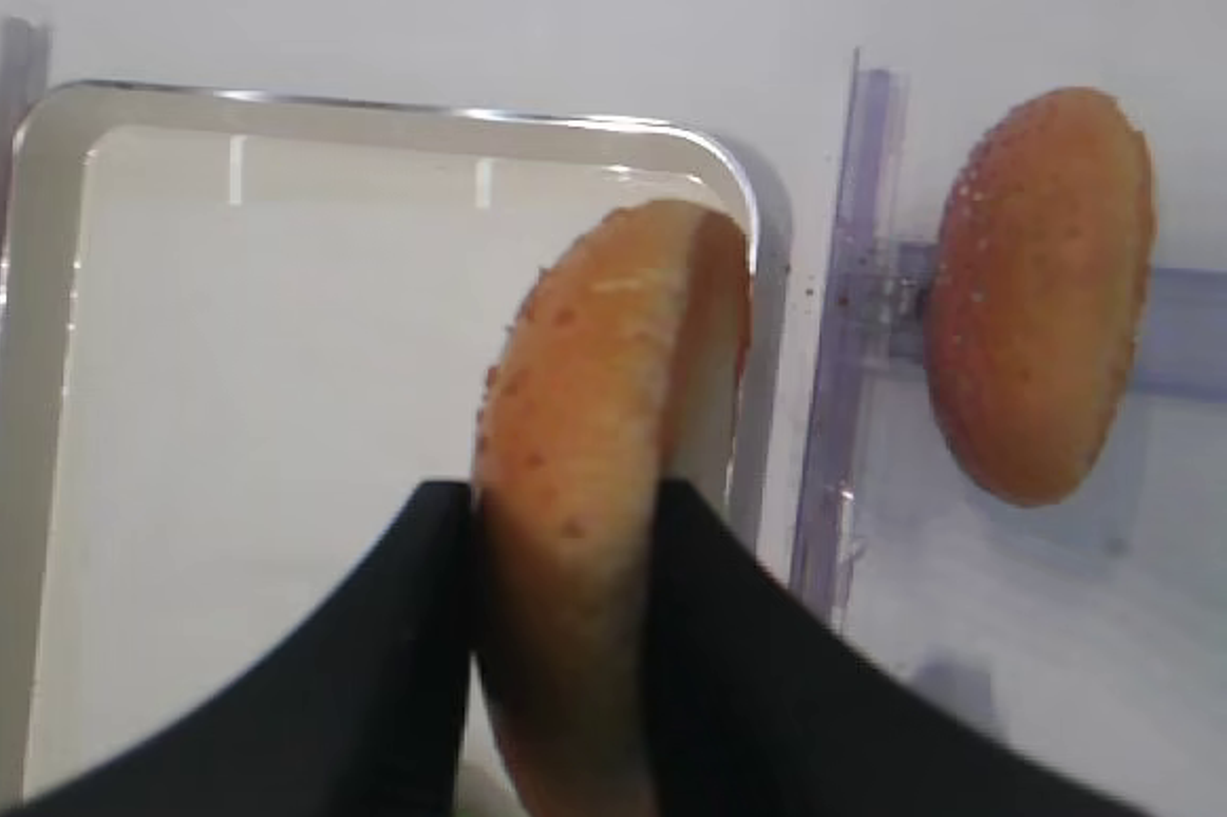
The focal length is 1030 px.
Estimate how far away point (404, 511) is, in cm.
10.8
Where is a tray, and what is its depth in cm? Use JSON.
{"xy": [262, 294], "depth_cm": 35.0}
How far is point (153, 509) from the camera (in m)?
0.360
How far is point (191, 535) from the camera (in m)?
0.357
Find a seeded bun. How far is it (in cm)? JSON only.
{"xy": [1050, 220], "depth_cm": 20.3}
